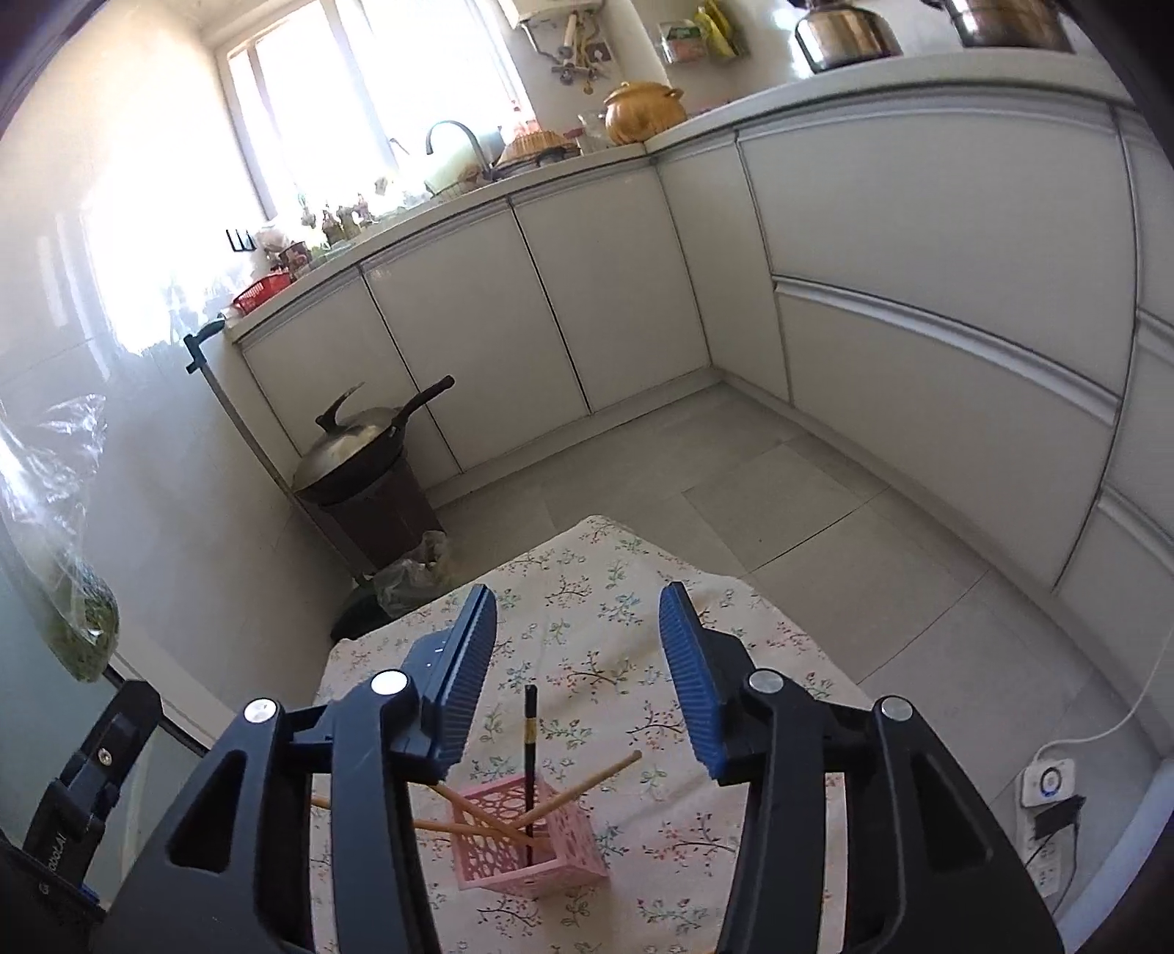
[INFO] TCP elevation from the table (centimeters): 28
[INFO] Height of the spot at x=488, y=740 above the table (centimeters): 0
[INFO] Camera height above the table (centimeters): 38
